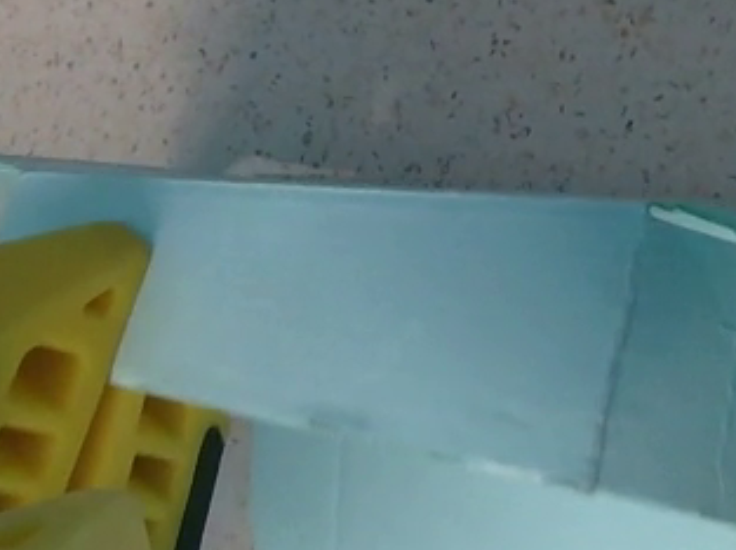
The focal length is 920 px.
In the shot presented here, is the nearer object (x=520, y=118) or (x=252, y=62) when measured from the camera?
(x=520, y=118)

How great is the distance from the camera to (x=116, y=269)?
0.17 metres

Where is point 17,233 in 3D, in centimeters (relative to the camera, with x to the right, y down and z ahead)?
(-7.0, -0.9, 19.7)

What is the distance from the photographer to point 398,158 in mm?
282

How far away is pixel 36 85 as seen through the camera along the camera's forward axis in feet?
1.30

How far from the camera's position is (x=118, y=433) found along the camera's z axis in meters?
0.17

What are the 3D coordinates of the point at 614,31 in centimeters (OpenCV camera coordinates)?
(6.6, -6.5, 23.5)

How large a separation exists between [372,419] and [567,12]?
153mm

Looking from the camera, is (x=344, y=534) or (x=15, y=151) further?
(x=15, y=151)

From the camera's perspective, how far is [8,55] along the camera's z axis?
0.41 m

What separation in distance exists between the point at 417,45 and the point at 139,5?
0.13m

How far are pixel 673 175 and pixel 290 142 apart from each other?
0.13 m

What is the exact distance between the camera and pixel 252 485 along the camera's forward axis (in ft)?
1.06

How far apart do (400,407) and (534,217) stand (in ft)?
0.11

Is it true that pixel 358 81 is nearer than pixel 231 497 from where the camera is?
Yes

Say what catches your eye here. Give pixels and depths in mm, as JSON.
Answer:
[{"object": "raised panel", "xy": [527, 323], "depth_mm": 122}]

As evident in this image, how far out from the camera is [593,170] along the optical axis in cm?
24.1

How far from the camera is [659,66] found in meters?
0.23
